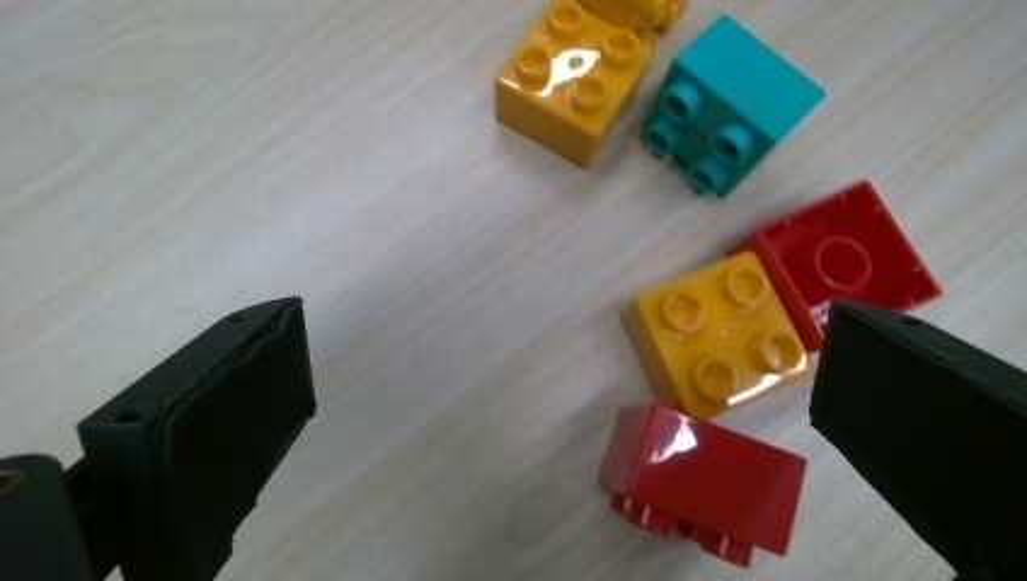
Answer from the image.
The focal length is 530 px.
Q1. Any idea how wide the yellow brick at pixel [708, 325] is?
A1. Somewhere near 3.4 centimeters.

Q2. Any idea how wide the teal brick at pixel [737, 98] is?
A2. Somewhere near 3.5 centimeters.

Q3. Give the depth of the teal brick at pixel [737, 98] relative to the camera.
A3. Somewhere near 12.1 centimeters.

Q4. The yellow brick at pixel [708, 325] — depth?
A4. Depth: 12.1 centimeters.

